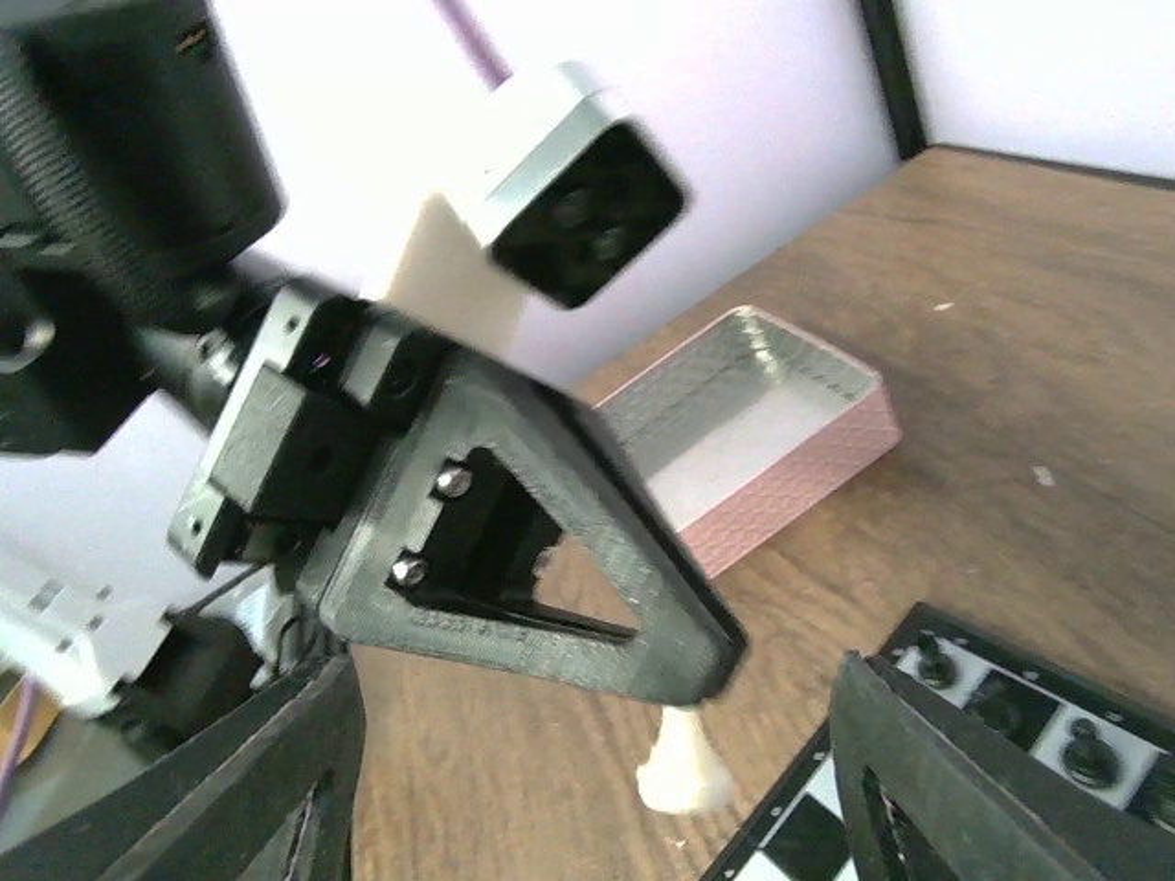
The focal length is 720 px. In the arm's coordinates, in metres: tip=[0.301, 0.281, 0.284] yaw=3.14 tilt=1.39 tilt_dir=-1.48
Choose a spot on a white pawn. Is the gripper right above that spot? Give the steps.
White pawn: at (683, 779)
Where the gripper would land: below the image
Error right in the image: about -0.005 m
Error up in the image: about 0.013 m
Image right, in the arm's axes = (cos(yaw), sin(yaw)) = (cos(3.14), sin(3.14)) = (-1.000, 0.002)
Image up, in the arm's axes = (-sin(yaw), cos(yaw)) = (-0.002, -1.000)
Move = error right * image right + error up * image up = -0.005 * (-1.000, 0.002) + 0.013 * (-0.002, -1.000) = (0.005, -0.013) m
New position = tip + move = (0.301, 0.281) + (0.005, -0.013) = (0.306, 0.268) m
Distance to move = sqrt(0.005^2 + (-0.013)^2) = 0.014 m
Lined up (within 0.02 m)? 0.014 < 0.02, so yes
